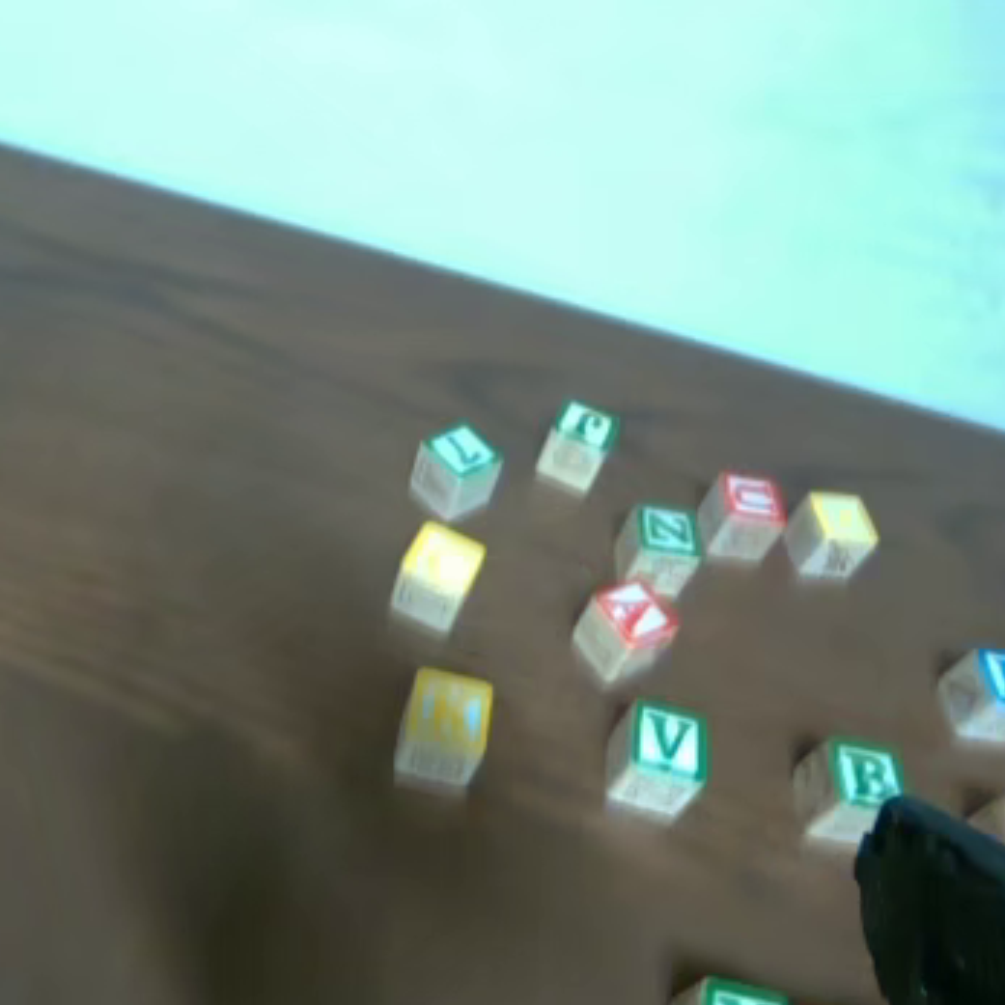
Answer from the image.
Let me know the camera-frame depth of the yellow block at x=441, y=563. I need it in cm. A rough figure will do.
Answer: approximately 40 cm
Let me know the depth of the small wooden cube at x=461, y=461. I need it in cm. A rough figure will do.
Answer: approximately 44 cm
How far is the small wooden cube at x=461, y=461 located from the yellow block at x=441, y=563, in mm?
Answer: approximately 62 mm
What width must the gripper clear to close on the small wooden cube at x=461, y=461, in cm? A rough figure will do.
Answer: approximately 4 cm
